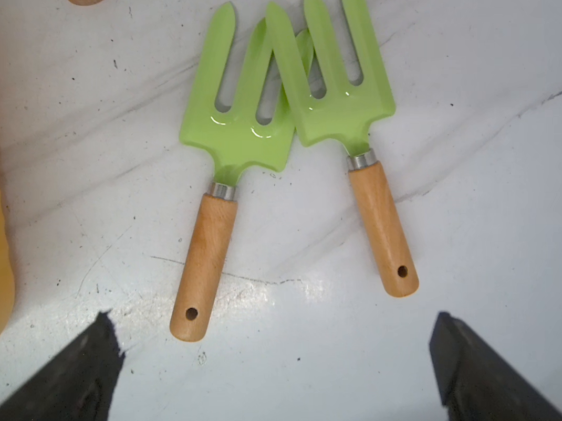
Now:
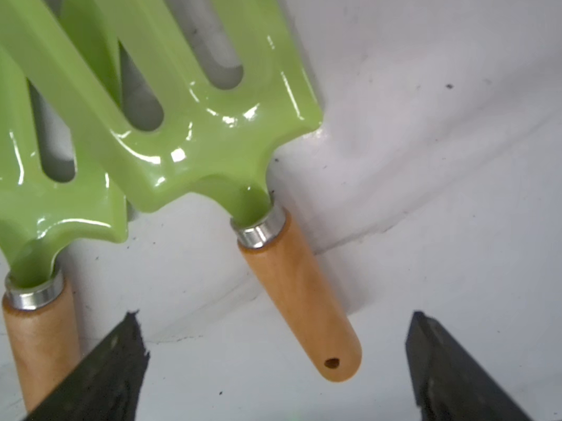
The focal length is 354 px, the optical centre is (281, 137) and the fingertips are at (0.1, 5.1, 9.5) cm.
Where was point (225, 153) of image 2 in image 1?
[348, 117]
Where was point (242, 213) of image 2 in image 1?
[353, 154]
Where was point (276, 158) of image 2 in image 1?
[370, 132]
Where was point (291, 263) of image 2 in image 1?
[377, 185]
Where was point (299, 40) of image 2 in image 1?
[385, 72]
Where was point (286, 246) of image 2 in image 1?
[375, 172]
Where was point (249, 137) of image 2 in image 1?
[361, 111]
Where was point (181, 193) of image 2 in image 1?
[324, 137]
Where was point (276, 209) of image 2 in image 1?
[370, 153]
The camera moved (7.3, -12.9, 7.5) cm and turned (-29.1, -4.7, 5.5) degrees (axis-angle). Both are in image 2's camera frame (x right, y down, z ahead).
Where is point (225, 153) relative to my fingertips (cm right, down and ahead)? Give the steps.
In image 1: (348, 117)
Lens distortion: small
Without the rotation = (348, 117) rotated by (29.1, 4.7, -5.5) degrees = (382, -100)
Parallax in y = -100 - 153 = -253 px
Pixels from centre = -100 - 137 = -237 px
Depth = (focal length · move down - pixels from centre · move ahead) / parallax = (354 · (-12.9) - (-237) · 7.5) / (-253) = (-4566.6 - (-1777.5)) / (-253) = -2789.1 / (-253) = 11.0 cm
Right of the camera = (x - centre x) · depth / focal length = (225 - 281) · 11.0 / 354 = -1.7 cm
Down from the camera = (y - centre y) · depth / focal length = (153 - 137) · 11.0 / 354 = 0.5 cm
From the fingertips = (right, down, depth) - fingertips = (-1.7, 0.5, 11.0) - (0.1, 5.1, 9.5) = (-1.8, -4.6, 1.5) cm
Between the fingers? no
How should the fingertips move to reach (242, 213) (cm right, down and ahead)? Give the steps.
In image 1: (353, 154)
Lens distortion: small
Without the rotation = (353, 154) rotated by (29.1, 4.7, -5.5) degrees = (387, -50)
Parallax in y = -50 - 213 = -263 px
Pixels from centre = -50 - 137 = -187 px
Depth = (focal length · move down - pixels from centre · move ahead) / parallax = (354 · (-12.9) - (-187) · 7.5) / (-263) = (-4566.6 - (-1402.5)) / (-263) = -3164.1 / (-263) = 12.0 cm
Right of the camera = (x - centre x) · depth / focal length = (242 - 281) · 12.0 / 354 = -1.3 cm
Down from the camera = (y - centre y) · depth / focal length = (213 - 137) · 12.0 / 354 = 2.6 cm
From the fingertips = (right, down, depth) - fingertips = (-1.3, 2.6, 12.0) - (0.1, 5.1, 9.5) = (-1.4, -2.5, 2.5) cm
Between the fingers? no
